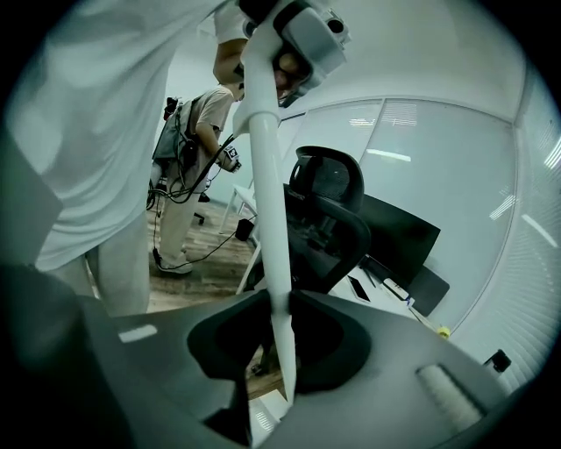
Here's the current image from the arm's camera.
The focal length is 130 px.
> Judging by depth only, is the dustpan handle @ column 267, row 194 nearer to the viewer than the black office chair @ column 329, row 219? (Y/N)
Y.
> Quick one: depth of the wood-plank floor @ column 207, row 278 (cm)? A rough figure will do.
105 cm.
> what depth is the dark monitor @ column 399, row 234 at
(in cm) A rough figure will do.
62 cm.
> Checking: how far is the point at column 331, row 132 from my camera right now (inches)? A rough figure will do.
53 in.
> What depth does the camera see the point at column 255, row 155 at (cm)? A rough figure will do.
9 cm.
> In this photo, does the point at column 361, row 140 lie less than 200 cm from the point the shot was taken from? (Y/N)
Y.
